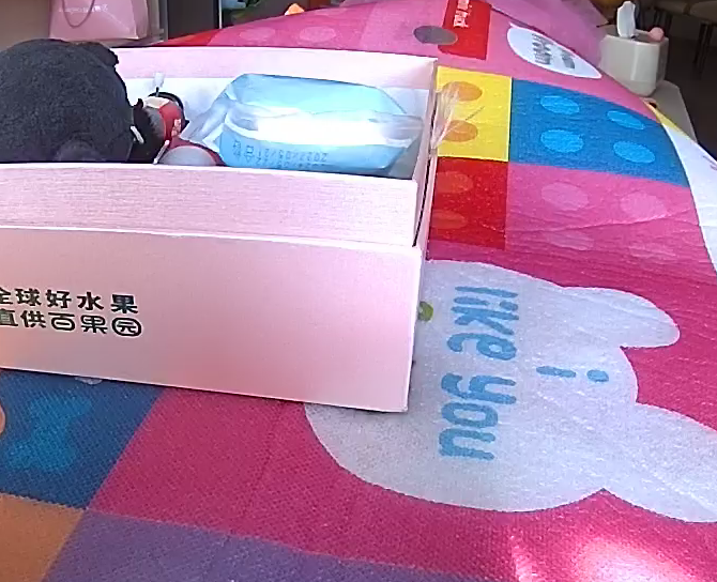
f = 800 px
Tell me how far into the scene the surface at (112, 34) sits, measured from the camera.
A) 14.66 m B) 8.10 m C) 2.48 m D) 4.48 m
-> C
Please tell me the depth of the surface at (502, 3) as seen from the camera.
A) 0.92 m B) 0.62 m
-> A
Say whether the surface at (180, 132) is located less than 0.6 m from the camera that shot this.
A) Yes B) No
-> A
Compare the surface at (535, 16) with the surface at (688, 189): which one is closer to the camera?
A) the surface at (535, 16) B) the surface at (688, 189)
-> B
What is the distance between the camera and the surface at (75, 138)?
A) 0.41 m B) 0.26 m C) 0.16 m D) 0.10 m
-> B
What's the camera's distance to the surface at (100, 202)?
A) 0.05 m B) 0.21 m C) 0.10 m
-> B
